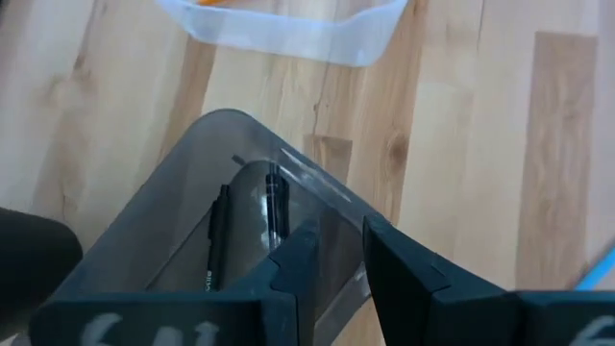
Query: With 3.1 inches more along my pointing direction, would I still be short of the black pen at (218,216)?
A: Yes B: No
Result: A
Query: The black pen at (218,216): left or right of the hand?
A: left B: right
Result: A
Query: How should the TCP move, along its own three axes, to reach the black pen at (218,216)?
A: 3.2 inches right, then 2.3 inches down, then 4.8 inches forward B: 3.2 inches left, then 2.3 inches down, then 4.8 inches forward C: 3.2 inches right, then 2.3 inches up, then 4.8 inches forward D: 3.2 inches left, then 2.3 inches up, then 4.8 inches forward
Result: B
